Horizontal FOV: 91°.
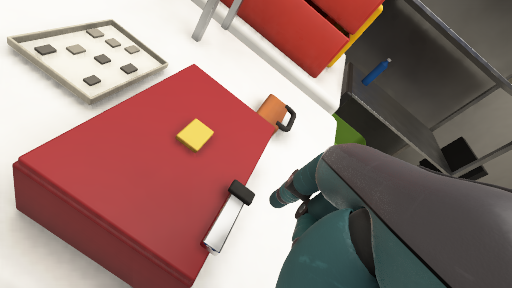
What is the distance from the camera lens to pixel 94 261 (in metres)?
0.203

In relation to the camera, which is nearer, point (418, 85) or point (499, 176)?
point (418, 85)

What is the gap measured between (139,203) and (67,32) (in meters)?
0.286

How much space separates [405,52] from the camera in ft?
6.836

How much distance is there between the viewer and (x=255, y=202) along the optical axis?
33.6 cm

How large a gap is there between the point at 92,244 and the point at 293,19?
68.3 cm

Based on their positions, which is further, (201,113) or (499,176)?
(499,176)

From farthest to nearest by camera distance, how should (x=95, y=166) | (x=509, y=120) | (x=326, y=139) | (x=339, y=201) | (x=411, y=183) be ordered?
1. (x=509, y=120)
2. (x=326, y=139)
3. (x=95, y=166)
4. (x=339, y=201)
5. (x=411, y=183)

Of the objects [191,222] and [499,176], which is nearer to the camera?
[191,222]

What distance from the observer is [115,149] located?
0.194 m

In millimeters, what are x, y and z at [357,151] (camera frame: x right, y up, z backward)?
(43, -3, -107)

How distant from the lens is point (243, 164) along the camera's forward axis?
26.1 cm

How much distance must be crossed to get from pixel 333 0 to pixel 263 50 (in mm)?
218

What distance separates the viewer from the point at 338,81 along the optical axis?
87.9cm

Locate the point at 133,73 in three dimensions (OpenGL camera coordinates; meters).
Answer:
(-0.168, 0.097, -0.347)

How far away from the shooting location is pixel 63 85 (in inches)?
11.14

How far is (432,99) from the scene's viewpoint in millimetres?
2204

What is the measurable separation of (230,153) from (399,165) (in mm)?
191

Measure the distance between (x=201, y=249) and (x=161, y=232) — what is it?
0.102ft

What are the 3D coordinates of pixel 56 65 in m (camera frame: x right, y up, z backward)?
(-0.227, 0.089, -0.288)

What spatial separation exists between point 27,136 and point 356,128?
2.636 meters

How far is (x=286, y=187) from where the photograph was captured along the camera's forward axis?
0.165 m

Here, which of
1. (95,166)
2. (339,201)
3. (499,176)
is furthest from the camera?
(499,176)
